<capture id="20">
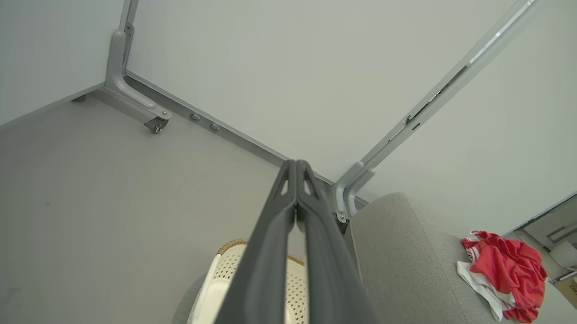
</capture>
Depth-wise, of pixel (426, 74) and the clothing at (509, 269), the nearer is the clothing at (509, 269).
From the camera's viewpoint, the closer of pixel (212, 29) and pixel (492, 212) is pixel (212, 29).
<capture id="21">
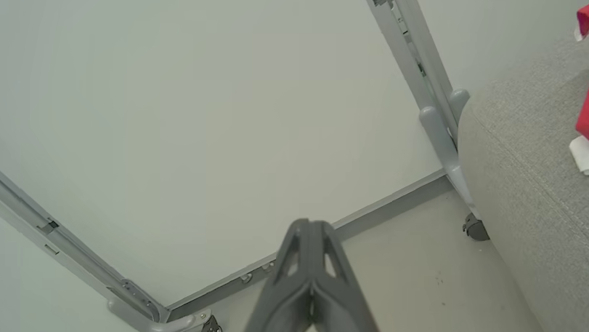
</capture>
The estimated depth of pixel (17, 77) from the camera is 797 millimetres.
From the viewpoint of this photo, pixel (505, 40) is 712 millimetres away.
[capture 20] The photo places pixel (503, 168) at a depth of 933 millimetres.
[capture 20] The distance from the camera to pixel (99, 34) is 531 millimetres.
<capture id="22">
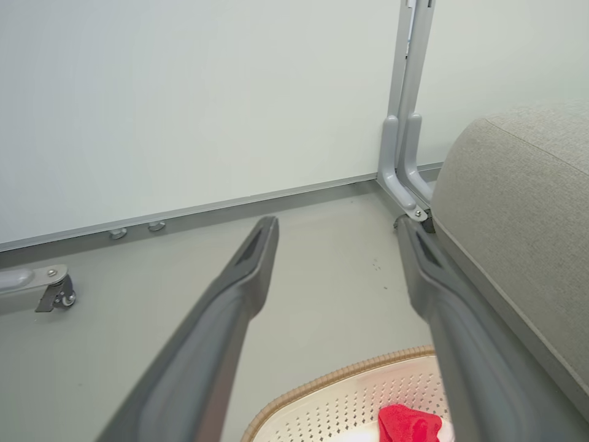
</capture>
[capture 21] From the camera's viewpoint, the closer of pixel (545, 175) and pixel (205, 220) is pixel (545, 175).
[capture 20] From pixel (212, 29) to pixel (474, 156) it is 1116 millimetres.
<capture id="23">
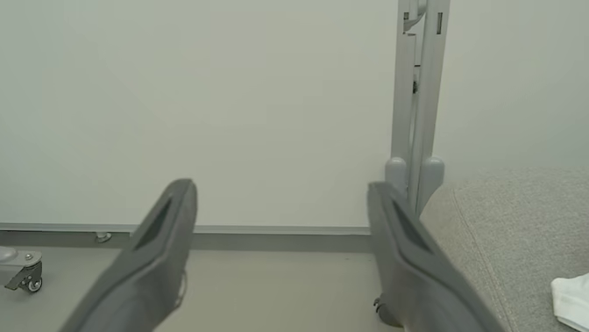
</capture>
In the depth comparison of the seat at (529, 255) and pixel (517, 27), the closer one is the seat at (529, 255).
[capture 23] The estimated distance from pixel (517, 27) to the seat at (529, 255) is 476 millimetres.
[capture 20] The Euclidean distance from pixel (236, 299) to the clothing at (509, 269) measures 661 millimetres.
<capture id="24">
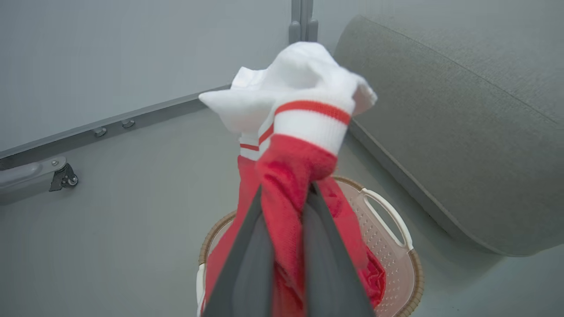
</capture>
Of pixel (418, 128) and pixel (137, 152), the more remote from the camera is pixel (137, 152).
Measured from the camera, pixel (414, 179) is 436 millimetres away.
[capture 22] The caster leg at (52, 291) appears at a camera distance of 591 millimetres.
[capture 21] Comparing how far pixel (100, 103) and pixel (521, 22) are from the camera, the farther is pixel (100, 103).
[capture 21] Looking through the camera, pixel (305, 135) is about 824 millimetres away.
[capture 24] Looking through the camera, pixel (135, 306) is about 394 millimetres away.
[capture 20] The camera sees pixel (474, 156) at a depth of 903 millimetres.
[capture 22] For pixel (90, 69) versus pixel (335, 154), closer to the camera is pixel (90, 69).
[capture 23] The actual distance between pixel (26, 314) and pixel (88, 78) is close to 481 millimetres.
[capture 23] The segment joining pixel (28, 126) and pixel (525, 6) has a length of 953 millimetres.
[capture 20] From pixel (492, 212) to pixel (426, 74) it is 872 millimetres.
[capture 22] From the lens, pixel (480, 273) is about 480 millimetres away.
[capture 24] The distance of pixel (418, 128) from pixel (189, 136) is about 612 millimetres.
